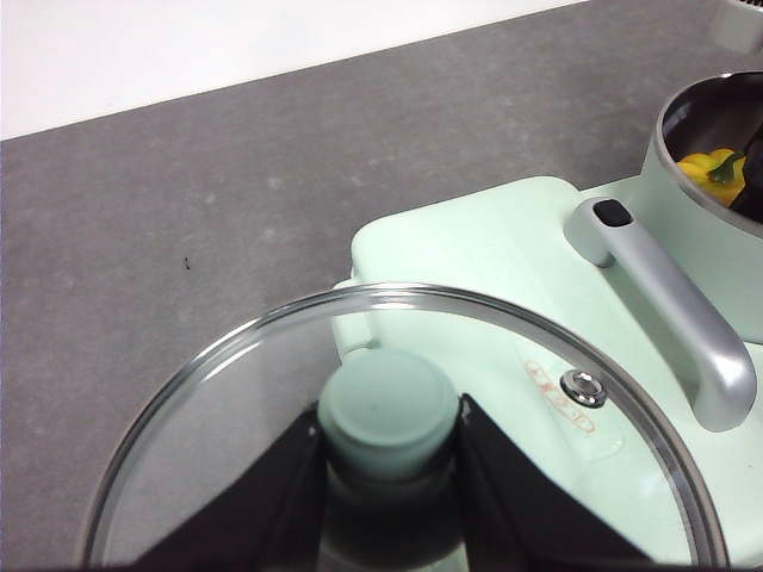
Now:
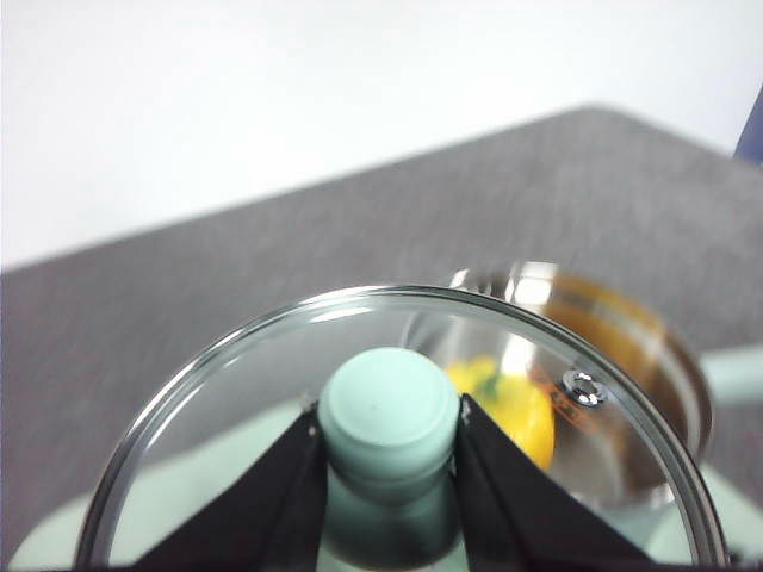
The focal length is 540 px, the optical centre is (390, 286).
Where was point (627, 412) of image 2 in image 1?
moved
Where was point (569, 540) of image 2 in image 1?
on the gripper
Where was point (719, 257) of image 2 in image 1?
out of view
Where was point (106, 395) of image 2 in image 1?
[365, 177]
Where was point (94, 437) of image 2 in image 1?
[360, 206]
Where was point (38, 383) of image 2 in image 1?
[314, 163]
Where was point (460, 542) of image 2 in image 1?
moved
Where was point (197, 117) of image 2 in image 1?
out of view
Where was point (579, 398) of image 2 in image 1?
moved
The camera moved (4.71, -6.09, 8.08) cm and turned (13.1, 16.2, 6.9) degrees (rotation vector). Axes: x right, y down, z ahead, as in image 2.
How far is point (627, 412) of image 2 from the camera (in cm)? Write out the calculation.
Same point in image 1: it moved, so can't triangulate
Estimated depth: about 16.4 cm
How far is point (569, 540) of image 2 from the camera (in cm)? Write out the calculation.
Same point in image 1: it moves with the camera, so can't triangulate
Estimated depth: about 7.0 cm
